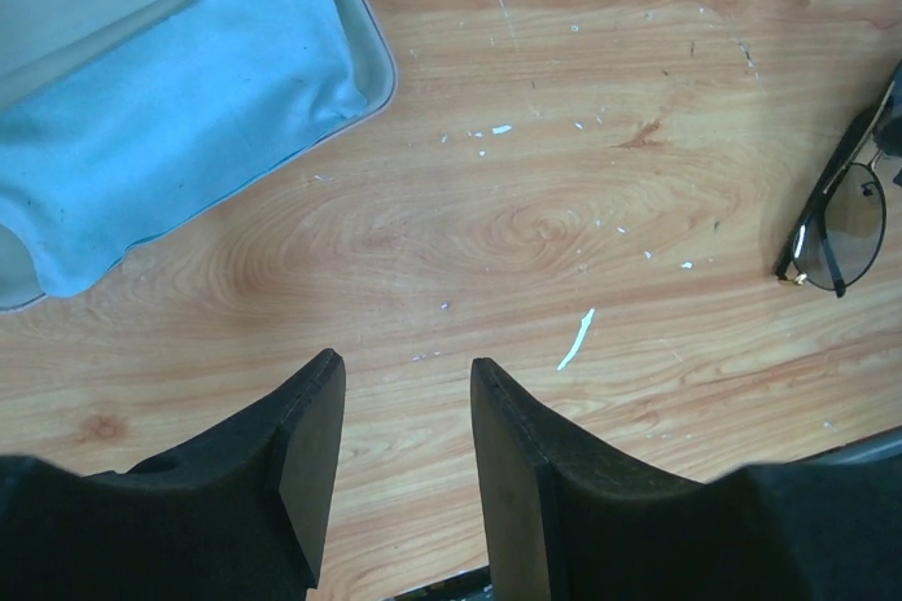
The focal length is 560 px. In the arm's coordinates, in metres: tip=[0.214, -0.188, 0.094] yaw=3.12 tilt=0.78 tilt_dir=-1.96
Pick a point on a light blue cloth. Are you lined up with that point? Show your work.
Light blue cloth: at (115, 153)
Where the gripper would land if lowered vertically: (337, 309)
Gap right in the image ~ -0.077 m
Gap up in the image ~ 0.058 m
Image right, in the arm's axes = (cos(yaw), sin(yaw)) = (cos(3.12), sin(3.12)) = (-1.000, 0.022)
Image up, in the arm's axes = (-sin(yaw), cos(yaw)) = (-0.022, -1.000)
Move = gap right * image right + gap up * image up = -0.077 * (-1.000, 0.022) + 0.058 * (-0.022, -1.000) = (0.076, -0.060) m
New position = tip + move = (0.214, -0.188) + (0.076, -0.060) = (0.290, -0.248) m
Distance to move = sqrt(0.076**2 + (-0.060)**2) = 0.097 m
Lined up (within 0.02 m)? 0.097 >= 0.02, so no
